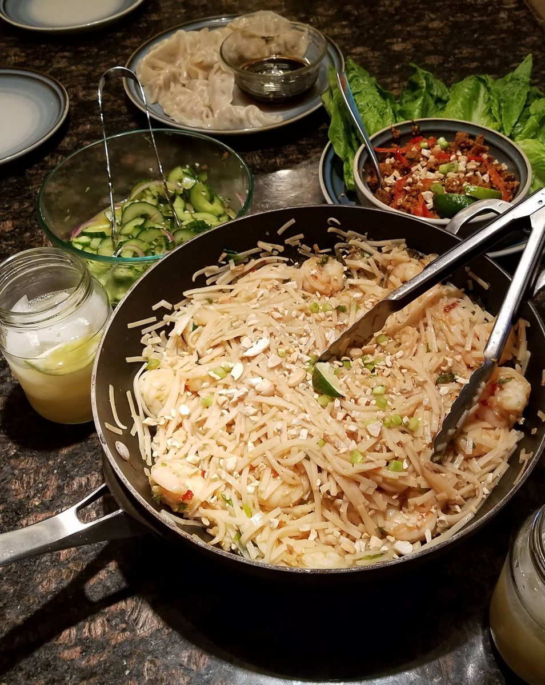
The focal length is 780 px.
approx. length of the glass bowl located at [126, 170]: 0.214 metres
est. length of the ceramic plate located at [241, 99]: 0.243 metres
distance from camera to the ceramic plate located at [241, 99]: 0.954 metres
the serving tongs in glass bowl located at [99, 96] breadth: 0.048 metres
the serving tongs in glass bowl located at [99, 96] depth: 0.732 metres
